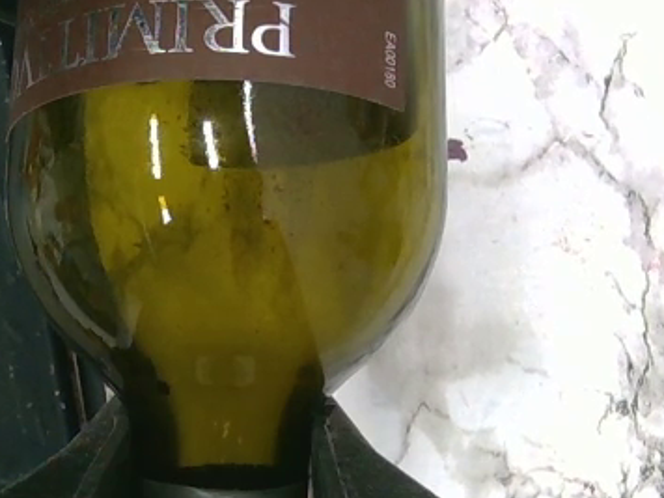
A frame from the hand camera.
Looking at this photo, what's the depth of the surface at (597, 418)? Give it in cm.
Maybe 25.5 cm.
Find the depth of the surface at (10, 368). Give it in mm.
Roughly 282 mm.
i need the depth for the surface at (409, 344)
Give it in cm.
That's 26.2 cm.
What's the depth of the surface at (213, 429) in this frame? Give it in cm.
Around 10.7 cm.
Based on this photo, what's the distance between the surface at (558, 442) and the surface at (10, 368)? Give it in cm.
~21.1 cm
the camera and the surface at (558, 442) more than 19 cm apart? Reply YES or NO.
YES
